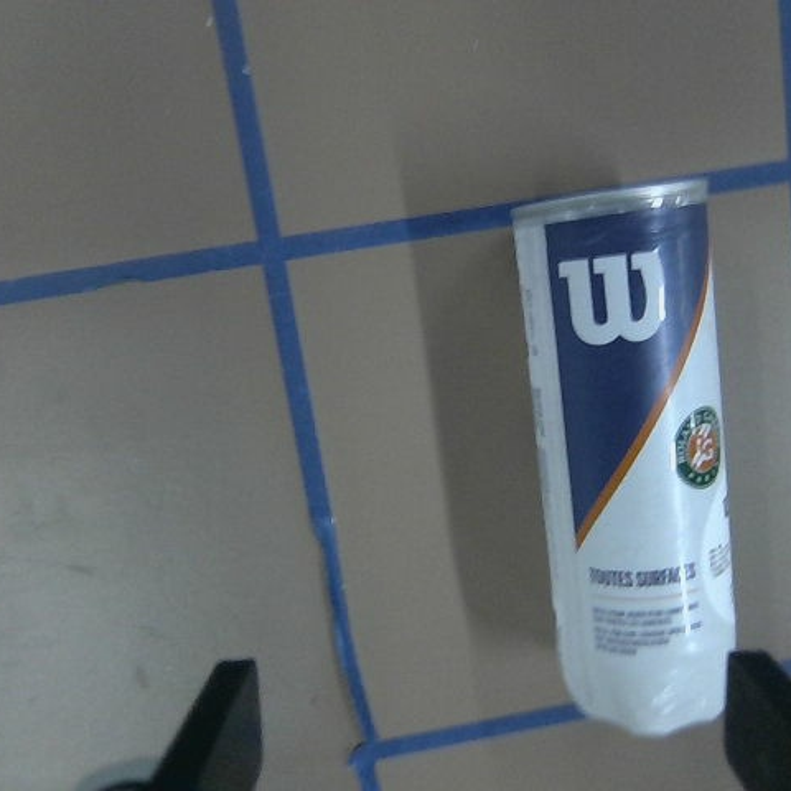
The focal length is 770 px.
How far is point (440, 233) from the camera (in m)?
0.331
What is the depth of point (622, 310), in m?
0.270
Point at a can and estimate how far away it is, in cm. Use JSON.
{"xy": [615, 262], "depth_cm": 26.7}
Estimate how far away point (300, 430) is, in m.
0.340
